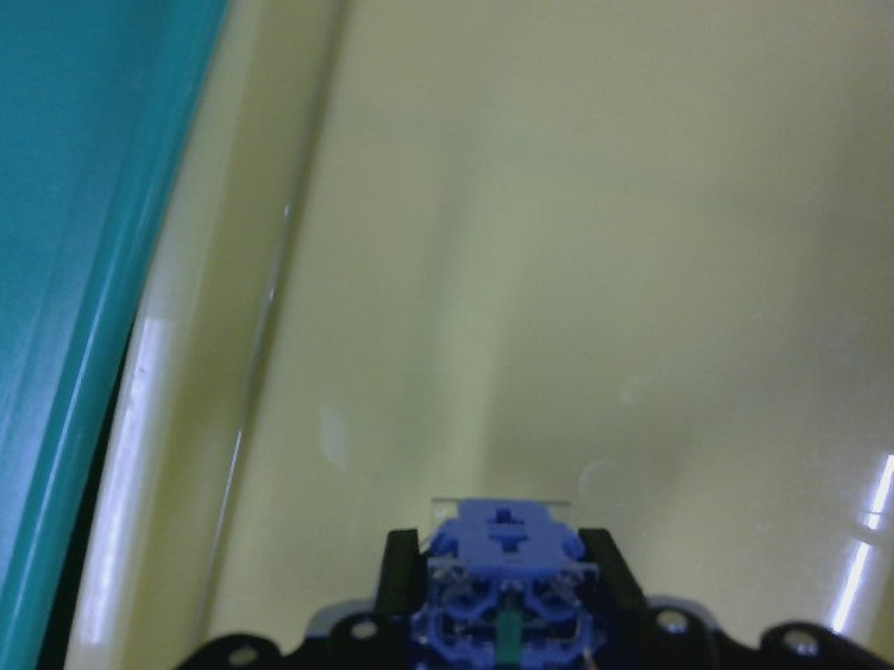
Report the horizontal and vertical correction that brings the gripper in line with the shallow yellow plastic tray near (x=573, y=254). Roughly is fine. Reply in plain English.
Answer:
In the wrist camera view, aligning the jaws with the shallow yellow plastic tray takes a move of 24mm to the right and 77mm up.
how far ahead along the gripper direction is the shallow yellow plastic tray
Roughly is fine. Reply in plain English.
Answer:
In the gripper's forward direction, the gap from the tips to the shallow yellow plastic tray measures 37mm.
